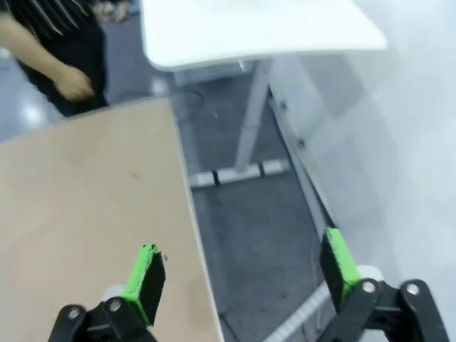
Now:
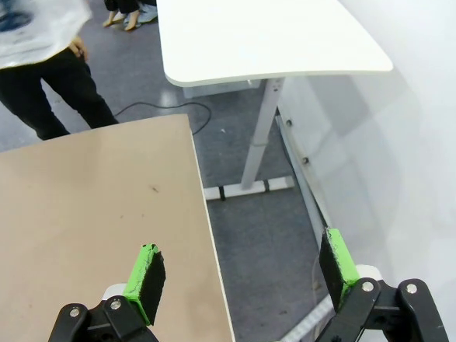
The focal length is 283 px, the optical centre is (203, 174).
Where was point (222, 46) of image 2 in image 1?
[207, 27]
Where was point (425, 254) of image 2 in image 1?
[425, 237]
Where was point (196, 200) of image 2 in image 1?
[179, 189]
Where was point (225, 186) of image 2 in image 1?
[219, 171]
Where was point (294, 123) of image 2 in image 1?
[287, 106]
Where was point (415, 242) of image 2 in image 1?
[415, 225]
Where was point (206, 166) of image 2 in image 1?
[199, 152]
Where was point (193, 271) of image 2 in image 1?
[181, 261]
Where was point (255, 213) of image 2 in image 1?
[251, 197]
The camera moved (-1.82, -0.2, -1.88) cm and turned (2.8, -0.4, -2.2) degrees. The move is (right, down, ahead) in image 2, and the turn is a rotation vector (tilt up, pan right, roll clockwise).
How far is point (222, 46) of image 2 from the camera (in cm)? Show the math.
In image 1: (207, 27)
Lens distortion: too large to triangulate
Depth ≈ 57.0 cm
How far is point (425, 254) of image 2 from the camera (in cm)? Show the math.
In image 1: (425, 237)
Lens distortion: too large to triangulate
Depth ≈ 53.7 cm
